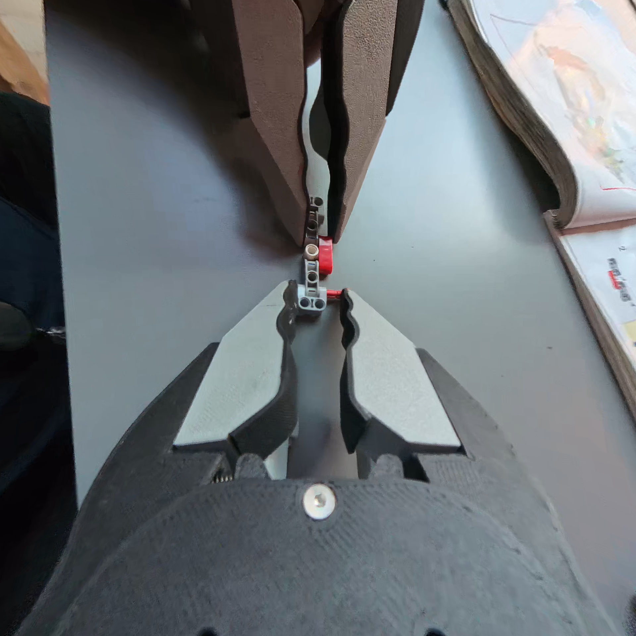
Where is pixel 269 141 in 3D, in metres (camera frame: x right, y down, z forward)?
(-0.021, -0.075, 0.114)

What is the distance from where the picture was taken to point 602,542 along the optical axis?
15.4cm

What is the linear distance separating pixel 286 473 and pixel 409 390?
8.5cm

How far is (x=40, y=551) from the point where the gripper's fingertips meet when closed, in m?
0.25

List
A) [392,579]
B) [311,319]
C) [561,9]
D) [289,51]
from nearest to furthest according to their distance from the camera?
[392,579], [289,51], [311,319], [561,9]

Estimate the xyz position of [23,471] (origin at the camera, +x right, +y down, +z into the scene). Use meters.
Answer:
(-0.179, 0.093, 0.162)

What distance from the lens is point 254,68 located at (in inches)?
3.97

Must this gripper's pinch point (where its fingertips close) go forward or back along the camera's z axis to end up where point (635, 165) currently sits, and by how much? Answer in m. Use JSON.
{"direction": "forward", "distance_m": 0.069}

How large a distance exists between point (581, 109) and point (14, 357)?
0.45 m

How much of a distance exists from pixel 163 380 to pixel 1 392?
3.99 inches

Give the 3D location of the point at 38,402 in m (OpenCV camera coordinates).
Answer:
(-0.172, 0.052, 0.164)

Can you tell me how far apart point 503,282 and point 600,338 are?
0.264 feet

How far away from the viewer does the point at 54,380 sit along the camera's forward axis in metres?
0.17

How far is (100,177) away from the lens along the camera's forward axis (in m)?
0.14

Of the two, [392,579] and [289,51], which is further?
[289,51]

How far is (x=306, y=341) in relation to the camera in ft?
0.48

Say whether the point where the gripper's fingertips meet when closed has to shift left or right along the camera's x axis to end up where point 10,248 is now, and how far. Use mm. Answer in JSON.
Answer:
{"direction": "left", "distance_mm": 194}

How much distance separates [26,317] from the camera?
0.515ft

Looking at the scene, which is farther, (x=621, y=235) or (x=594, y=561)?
(x=621, y=235)

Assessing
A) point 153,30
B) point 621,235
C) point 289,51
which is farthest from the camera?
point 621,235

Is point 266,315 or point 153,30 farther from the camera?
point 153,30

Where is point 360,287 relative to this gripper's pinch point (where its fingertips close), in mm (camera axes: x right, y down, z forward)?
(26, -5, 8)

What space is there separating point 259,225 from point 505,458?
150 millimetres

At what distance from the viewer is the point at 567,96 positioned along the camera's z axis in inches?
9.04

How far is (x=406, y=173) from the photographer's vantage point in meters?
0.19

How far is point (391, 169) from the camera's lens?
0.613ft

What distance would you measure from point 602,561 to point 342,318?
0.20 m
